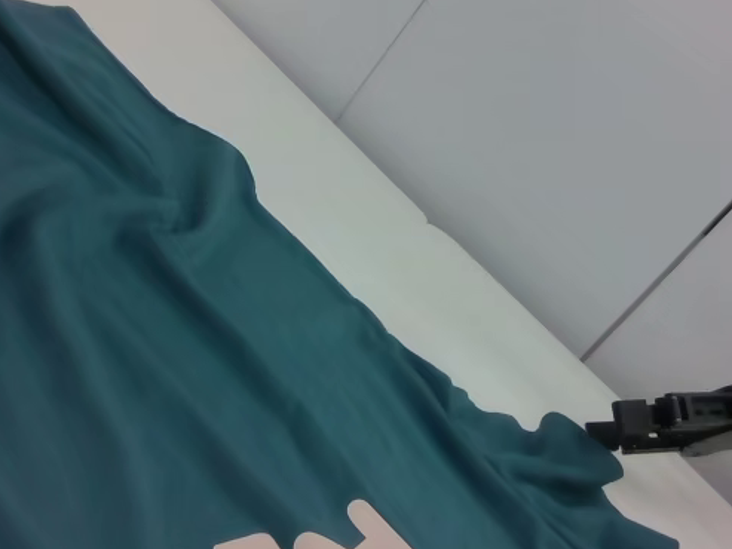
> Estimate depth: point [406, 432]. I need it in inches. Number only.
18.5
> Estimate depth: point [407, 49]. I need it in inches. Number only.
38.6
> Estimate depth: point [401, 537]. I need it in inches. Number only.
15.5
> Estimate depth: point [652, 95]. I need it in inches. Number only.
34.1
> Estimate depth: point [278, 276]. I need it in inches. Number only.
21.0
